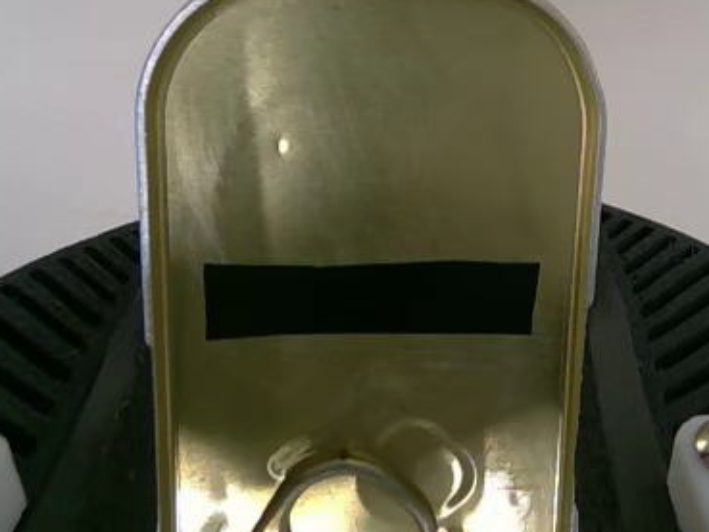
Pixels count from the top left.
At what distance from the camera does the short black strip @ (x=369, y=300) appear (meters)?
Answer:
0.094 m
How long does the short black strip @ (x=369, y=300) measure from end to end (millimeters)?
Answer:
41 mm
